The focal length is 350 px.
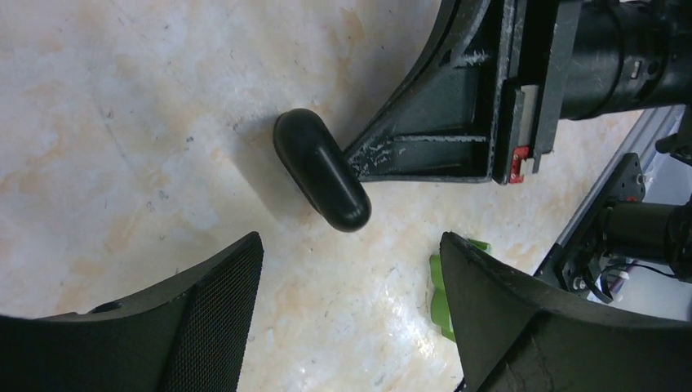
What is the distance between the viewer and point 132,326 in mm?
60

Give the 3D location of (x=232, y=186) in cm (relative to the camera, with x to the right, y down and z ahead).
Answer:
(-6.0, -0.5, 17.7)

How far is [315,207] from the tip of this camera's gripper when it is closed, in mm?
50

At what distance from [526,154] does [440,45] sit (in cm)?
6.9

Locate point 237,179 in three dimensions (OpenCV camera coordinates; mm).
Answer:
(-58, -8, 178)

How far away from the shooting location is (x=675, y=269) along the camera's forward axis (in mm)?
327

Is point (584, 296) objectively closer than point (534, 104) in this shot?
No

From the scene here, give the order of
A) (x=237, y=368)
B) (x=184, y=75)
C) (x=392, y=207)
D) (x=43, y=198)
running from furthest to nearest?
(x=392, y=207) > (x=184, y=75) > (x=43, y=198) > (x=237, y=368)

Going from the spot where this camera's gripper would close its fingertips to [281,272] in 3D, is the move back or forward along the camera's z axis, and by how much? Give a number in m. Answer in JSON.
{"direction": "forward", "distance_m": 0.047}

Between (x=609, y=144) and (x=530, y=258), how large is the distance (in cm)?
18.8

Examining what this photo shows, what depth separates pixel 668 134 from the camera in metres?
0.483

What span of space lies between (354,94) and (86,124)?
0.437ft

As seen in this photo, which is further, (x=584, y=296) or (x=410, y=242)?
(x=584, y=296)

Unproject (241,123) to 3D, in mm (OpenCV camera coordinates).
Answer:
(-55, -36, 177)

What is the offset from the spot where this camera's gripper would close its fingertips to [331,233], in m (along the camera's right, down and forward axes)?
(-0.012, 0.003, 0.063)

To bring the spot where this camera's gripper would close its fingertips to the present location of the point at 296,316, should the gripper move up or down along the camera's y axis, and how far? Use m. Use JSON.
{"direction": "down", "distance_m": 0.051}

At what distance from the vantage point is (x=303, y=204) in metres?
0.200

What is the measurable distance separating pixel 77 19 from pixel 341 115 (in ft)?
0.412

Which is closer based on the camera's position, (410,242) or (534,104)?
(534,104)

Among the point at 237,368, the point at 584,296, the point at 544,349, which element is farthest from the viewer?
the point at 584,296

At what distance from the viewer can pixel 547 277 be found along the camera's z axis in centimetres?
35.2

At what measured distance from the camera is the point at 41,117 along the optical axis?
0.135 metres

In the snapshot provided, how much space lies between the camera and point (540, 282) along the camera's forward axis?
0.309 ft

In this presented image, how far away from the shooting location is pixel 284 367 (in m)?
0.203

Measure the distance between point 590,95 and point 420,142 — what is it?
0.278 ft

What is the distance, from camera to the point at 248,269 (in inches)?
4.96

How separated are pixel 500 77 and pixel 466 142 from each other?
37mm
